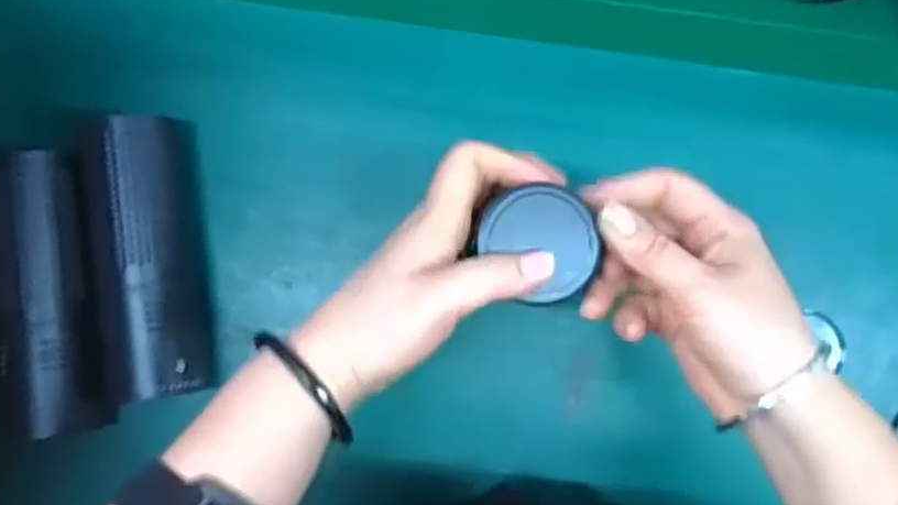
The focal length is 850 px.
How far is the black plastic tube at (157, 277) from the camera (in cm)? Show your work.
Endpoints: (131, 113), (164, 398)
True size ≈ 16.9 cm
Apparent size = √((164 - 131)² + (398 - 113)²) = 287 px
Depth = focal length · true size / apparent size = 850 · 16.9 / 287 = 50.1 cm
